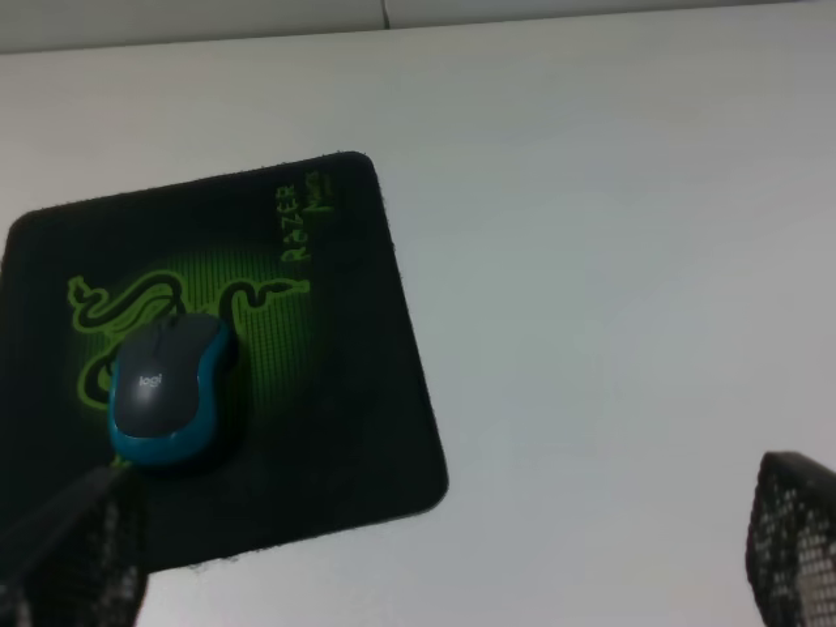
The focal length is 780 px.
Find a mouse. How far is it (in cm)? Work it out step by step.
Location: (170, 365)
Edge pixels: (111, 378), (216, 397)
Size in the image = √((216 − 111)² + (397 − 378)²) = 107 px
Real size ≈ 5.5 cm
Distance = focal length × real size / size in the image = 780 × 5.5 / 107 = 40.1 cm
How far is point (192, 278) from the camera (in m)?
0.487
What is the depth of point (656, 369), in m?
0.417
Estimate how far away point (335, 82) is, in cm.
59.9
